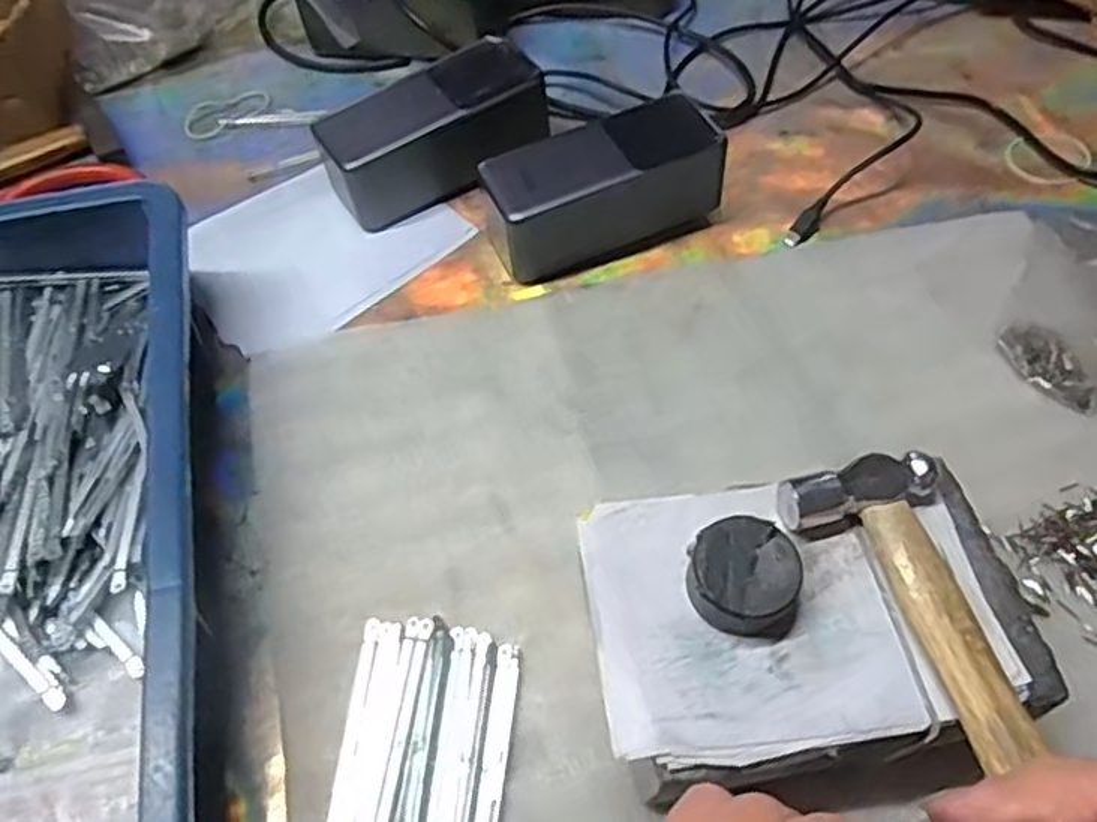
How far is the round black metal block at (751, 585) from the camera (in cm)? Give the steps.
Edge pixels: (744, 514), (744, 637)
True size ≈ 4.4 cm
Size in the image = 637 - 514 = 123 px
Focal length ≈ 870 px
Distance from the camera = focal length * true size / size in the image = 870 * 4.4 / 123 = 31.1 cm
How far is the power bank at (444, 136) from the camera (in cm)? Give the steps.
Edge pixels: (331, 184), (543, 81)
True size ≈ 13.8 cm
Size in the image = sqrt((543 - 331)^2 + (184 - 81)^2) = 236 px
Distance from the camera = focal length * true size / size in the image = 870 * 13.8 / 236 = 50.9 cm
